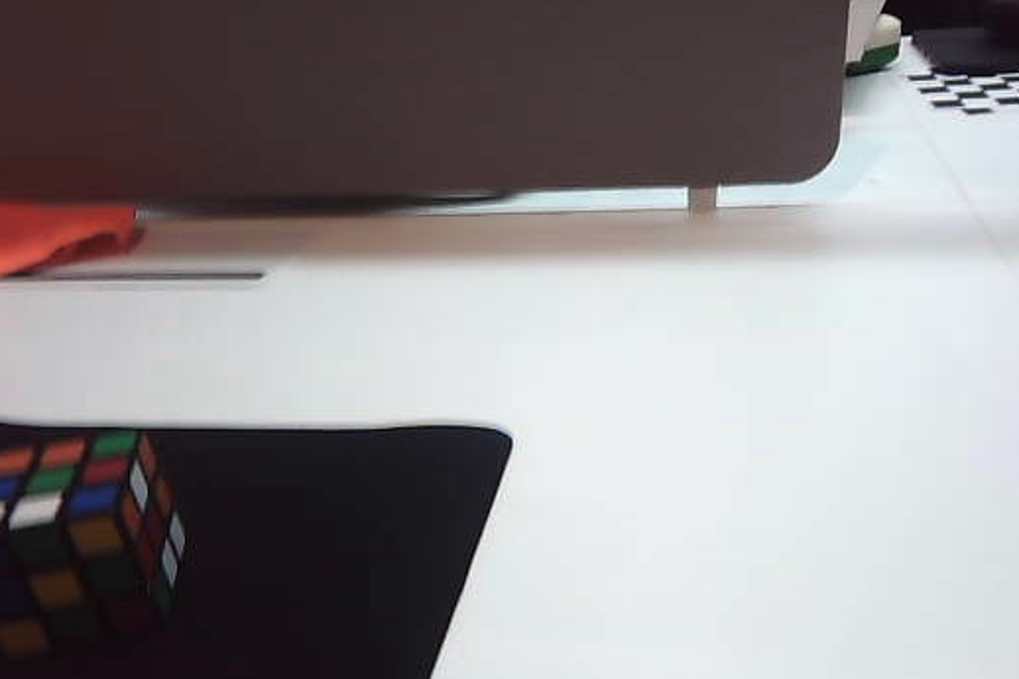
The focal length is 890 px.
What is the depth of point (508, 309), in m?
0.577
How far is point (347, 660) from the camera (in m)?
0.319
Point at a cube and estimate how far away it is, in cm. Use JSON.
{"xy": [67, 536], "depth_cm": 31.1}
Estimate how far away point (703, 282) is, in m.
0.591
